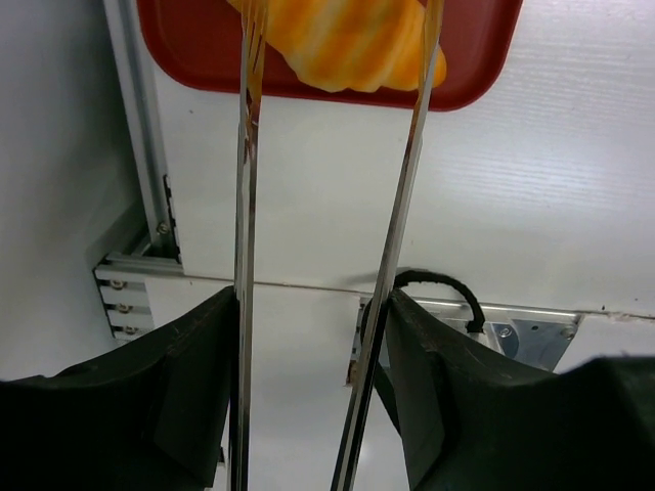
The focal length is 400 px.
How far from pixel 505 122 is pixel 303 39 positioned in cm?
15.0

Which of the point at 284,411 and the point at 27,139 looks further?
the point at 284,411

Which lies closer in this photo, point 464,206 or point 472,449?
point 472,449

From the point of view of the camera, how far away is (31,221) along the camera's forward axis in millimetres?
282

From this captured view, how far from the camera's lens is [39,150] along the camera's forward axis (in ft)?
0.92

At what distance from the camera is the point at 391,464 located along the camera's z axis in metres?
0.52

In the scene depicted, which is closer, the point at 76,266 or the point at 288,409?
the point at 76,266

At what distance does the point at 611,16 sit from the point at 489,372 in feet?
0.88

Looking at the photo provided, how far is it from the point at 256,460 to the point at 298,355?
224mm

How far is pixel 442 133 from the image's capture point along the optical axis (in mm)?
280

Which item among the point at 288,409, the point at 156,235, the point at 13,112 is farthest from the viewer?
the point at 288,409

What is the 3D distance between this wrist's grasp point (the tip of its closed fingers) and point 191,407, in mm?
62

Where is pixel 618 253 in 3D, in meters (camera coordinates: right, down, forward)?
(0.239, 0.006, 0.330)

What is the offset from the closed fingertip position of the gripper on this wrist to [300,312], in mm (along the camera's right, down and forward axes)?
(-22, 44, 226)

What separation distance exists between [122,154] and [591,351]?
1.585ft

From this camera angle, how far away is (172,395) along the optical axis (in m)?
0.09

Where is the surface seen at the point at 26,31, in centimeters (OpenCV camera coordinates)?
(-19.3, -13.6, 25.1)

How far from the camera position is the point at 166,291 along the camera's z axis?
0.36 metres

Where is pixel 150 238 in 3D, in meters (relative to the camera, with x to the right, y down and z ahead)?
(-0.178, -0.007, 0.394)

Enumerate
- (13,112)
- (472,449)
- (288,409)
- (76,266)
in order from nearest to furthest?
(472,449), (13,112), (76,266), (288,409)

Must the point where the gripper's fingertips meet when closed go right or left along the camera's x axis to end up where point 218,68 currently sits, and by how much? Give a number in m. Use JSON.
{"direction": "left", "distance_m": 0.067}

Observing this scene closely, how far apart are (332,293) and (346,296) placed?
0.52 inches

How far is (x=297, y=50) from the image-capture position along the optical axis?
217 millimetres

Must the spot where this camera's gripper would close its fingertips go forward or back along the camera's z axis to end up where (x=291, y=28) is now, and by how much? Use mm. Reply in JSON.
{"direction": "forward", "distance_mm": 61}

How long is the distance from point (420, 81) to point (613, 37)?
0.13 m

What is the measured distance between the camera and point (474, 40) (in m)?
0.24

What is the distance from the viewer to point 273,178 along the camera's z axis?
0.31 metres
